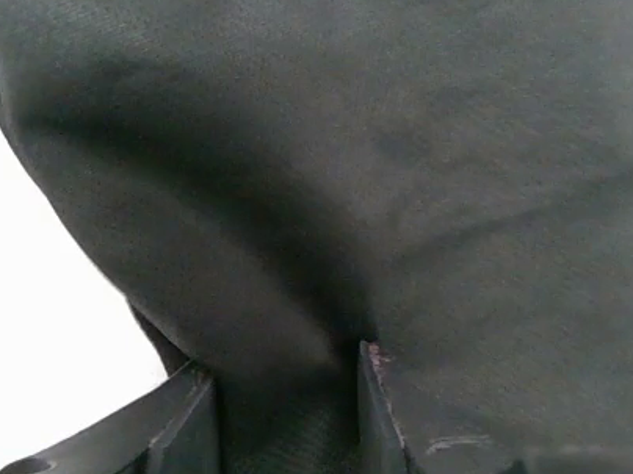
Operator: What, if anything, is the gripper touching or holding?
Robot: Its fingers are at a fold of dark fabric, which they seem to be touching or holding.
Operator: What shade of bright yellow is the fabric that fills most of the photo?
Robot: It isn't yellow; it's dark grey or black.
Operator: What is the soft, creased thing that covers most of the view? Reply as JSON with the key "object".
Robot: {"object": "dark cloth"}
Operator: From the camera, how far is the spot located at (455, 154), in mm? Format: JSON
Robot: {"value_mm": 151}
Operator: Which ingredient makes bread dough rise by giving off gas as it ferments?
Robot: Yeast
